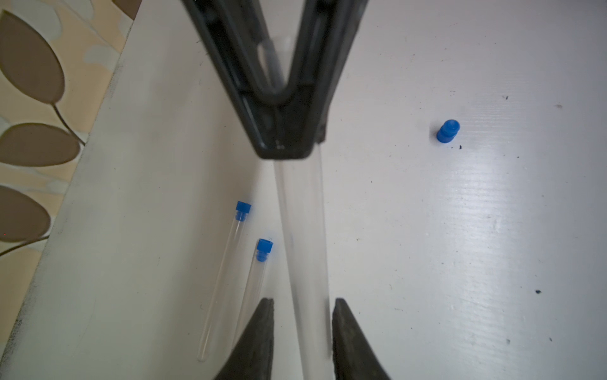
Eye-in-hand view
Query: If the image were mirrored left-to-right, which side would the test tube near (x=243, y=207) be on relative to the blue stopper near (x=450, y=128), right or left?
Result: right
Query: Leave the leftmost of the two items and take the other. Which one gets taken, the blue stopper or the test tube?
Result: the blue stopper
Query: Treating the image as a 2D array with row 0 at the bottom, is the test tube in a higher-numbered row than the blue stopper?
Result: no
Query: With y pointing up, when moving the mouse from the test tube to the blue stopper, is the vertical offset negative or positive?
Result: positive
